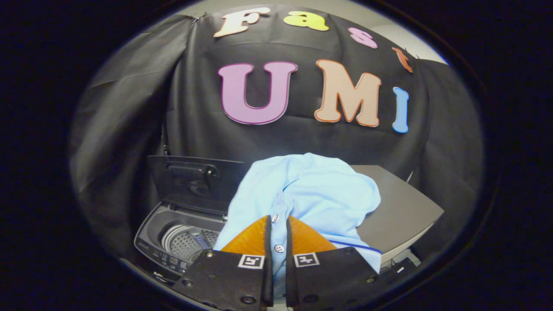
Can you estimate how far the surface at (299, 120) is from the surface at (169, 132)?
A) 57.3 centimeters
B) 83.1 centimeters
A)
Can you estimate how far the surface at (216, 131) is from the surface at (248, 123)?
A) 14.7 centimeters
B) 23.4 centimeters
A)
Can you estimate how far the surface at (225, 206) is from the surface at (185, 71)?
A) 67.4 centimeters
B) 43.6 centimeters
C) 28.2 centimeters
A)
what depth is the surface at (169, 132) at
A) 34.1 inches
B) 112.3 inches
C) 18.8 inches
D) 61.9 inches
C)
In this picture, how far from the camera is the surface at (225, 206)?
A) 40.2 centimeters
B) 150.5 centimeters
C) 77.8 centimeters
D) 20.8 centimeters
A)
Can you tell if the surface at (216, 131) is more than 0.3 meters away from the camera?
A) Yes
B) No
A)
